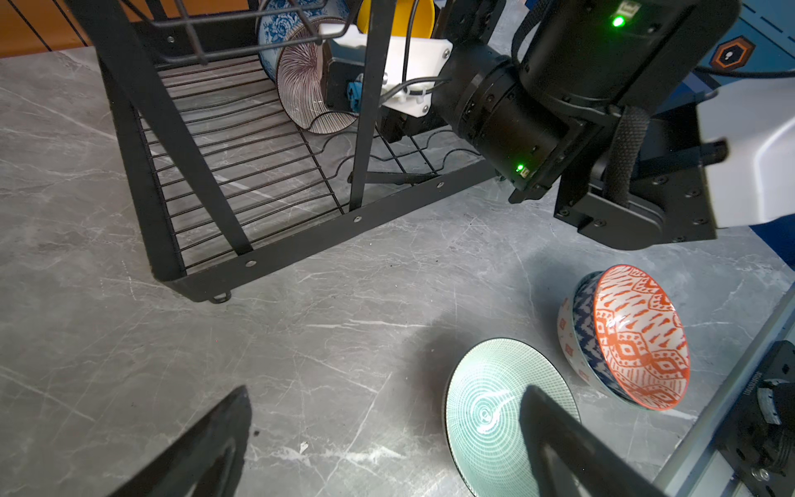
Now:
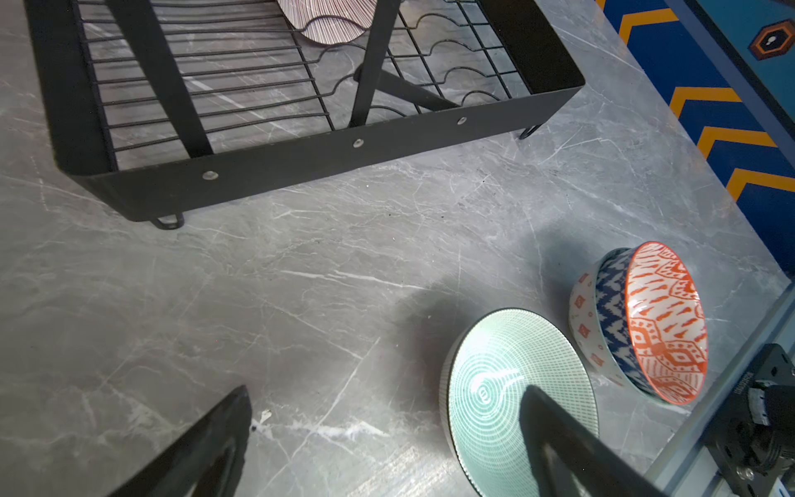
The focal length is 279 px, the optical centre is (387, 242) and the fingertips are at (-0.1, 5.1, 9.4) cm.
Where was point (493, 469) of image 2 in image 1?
[496, 480]
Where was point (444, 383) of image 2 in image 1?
[443, 407]
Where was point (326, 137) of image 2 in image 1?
[333, 221]
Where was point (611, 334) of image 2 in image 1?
[589, 351]
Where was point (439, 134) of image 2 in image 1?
[423, 198]
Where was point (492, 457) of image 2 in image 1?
[495, 470]
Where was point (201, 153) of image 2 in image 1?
[244, 251]
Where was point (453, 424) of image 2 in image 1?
[455, 444]
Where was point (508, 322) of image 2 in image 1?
[496, 349]
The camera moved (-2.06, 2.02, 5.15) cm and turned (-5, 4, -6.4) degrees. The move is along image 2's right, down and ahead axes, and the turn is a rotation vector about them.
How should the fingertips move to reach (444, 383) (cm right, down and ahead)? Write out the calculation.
In image 1: (443, 407)
Lens distortion: small
With the camera's turn undone = (443, 407) rotated by (5, -4, 6.4) degrees = (405, 378)
Disparity in x = 405 − 444 = -39 px
Pixels from centre = 405 − 387 = 18 px
Depth = (focal length × move right − pixels from centre × move ahead) ÷ disparity = (279 × (-2.06) − 18 × 5.15) ÷ (-39) = (-574.74 − 92.7) ÷ (-39) = -667.44 ÷ (-39) = 17.1 cm
Right of the camera ≈ 3.5 cm
Down from the camera ≈ 8.1 cm
From the fingertips = (right, down, depth) − fingertips = (3.5, 8.1, 17.1) − (-0.1, 5.1, 9.4) = (3.6, 3.0, 7.7) cm
Is that point where the fingertips would close? no
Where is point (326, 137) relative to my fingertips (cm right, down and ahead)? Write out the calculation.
In image 1: (333, 221)
Lens distortion: small, but non-square pixels can throw off triangulation
Estimated depth ≈ 18.0 cm
Right of the camera ≈ -3.9 cm
Down from the camera ≈ -6.4 cm
From the fingertips = (right, down, depth) − fingertips = (-3.9, -6.4, 18.0) − (-0.1, 5.1, 9.4) = (-3.8, -11.5, 8.6) cm
Is that point where the fingertips would close? no
